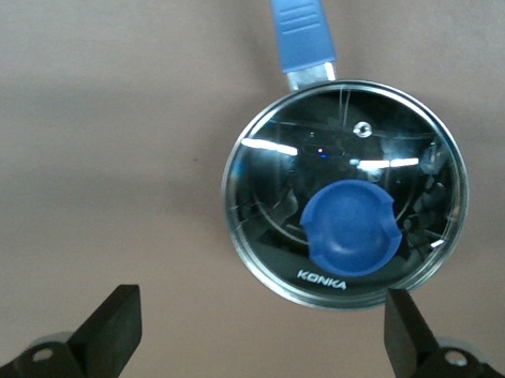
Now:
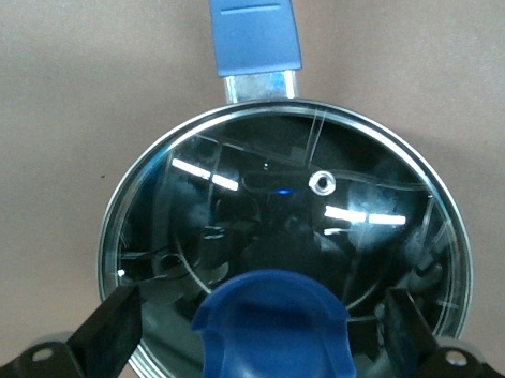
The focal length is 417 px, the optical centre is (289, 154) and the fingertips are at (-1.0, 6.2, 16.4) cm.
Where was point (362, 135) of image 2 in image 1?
[380, 97]
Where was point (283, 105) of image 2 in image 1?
[328, 85]
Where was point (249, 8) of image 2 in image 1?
[300, 27]
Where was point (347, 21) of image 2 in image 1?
[357, 20]
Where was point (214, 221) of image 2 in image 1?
[283, 178]
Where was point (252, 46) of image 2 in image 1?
[303, 51]
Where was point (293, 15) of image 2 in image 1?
[327, 27]
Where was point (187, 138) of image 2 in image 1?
[268, 118]
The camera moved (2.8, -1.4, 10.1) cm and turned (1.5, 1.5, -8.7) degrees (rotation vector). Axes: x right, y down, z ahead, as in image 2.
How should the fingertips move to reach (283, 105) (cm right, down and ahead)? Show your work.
In image 1: (328, 85)
Lens distortion: small
With the camera's turn undone = (328, 85) rotated by (-1.5, -1.5, 8.7) degrees = (326, 102)
Parallax in x = 326 - 283 = 43 px
Pixels from centre = 326 - 289 = 37 px
Depth = (focal length * move right - pixels from centre * move ahead) / parallax = (417 * 2.8 - 37 * 10.1) / 43 = (1167.6 - 373.7) / 43 = 793.9 / 43 = 18.5 cm
Right of the camera = (x - centre x) * depth / focal length = (283 - 289) * 18.5 / 417 = -0.3 cm
Down from the camera = (y - centre y) * depth / focal length = (105 - 154) * 18.5 / 417 = -2.2 cm
Offset = (right, down, depth) - fingertips = (-0.3, -2.2, 18.5) - (-1.0, 6.2, 16.4) = (0.7, -8.4, 2.1) cm
Between the fingers? no
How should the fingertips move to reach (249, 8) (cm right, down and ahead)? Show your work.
In image 1: (300, 27)
Lens distortion: small
With the camera's turn undone = (300, 27) rotated by (-1.5, -1.5, 8.7) degrees = (307, 41)
Parallax in x = 307 - 249 = 58 px
Pixels from centre = 307 - 289 = 18 px
Depth = (focal length * move right - pixels from centre * move ahead) / parallax = (417 * 2.8 - 18 * 10.1) / 58 = (1167.6 - 181.8) / 58 = 985.8 / 58 = 17.0 cm
Right of the camera = (x - centre x) * depth / focal length = (249 - 289) * 17.0 / 417 = -1.6 cm
Down from the camera = (y - centre y) * depth / focal length = (8 - 154) * 17.0 / 417 = -6.0 cm
Offset = (right, down, depth) - fingertips = (-1.6, -6.0, 17.0) - (-1.0, 6.2, 16.4) = (-0.6, -12.2, 0.6) cm
Between the fingers? no
